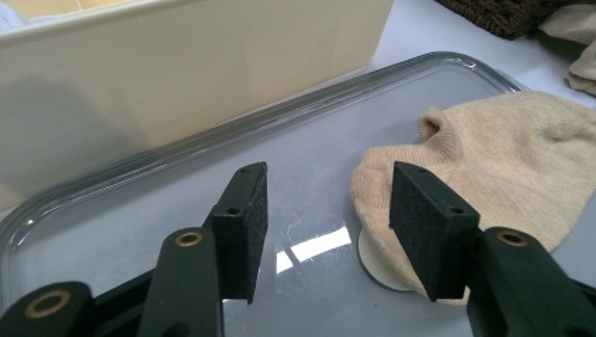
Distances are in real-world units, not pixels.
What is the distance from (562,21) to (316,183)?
0.780ft

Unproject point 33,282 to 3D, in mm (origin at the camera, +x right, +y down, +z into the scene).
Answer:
(-107, 46, 122)

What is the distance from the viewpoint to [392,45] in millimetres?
236

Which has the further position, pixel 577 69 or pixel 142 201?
pixel 577 69

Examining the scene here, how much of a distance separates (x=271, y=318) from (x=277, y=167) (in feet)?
0.238

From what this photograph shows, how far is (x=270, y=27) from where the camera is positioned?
0.469 feet

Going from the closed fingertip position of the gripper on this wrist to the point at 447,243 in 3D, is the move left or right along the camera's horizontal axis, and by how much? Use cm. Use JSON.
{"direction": "right", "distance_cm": 2.3}

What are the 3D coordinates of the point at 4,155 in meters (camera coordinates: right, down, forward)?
(-0.114, -0.005, 0.118)

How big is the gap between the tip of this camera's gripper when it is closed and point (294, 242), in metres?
0.037

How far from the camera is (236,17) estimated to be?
0.129 metres

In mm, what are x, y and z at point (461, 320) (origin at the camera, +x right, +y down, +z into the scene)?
(62, 58, 115)

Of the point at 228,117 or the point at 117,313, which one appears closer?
the point at 117,313

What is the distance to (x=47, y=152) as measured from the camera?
126 mm

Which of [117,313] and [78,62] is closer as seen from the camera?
[117,313]

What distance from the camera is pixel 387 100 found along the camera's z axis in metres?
0.197

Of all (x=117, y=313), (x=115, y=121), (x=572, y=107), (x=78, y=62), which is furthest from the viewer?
(x=572, y=107)

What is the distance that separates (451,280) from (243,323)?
0.270ft

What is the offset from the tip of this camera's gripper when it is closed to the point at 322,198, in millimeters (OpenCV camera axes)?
(2, 7, 39)

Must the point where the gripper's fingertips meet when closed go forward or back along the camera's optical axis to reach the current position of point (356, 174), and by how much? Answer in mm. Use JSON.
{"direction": "forward", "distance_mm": 24}

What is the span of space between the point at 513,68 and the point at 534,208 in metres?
0.143

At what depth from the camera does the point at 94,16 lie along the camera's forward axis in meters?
0.100

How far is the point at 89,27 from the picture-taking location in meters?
0.101

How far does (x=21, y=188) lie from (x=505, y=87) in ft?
0.915

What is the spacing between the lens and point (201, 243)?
6.9cm

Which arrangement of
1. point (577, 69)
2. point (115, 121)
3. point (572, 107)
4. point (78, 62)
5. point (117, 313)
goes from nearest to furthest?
point (117, 313) → point (78, 62) → point (115, 121) → point (572, 107) → point (577, 69)

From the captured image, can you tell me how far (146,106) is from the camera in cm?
13.6

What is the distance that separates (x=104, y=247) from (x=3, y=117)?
0.202ft
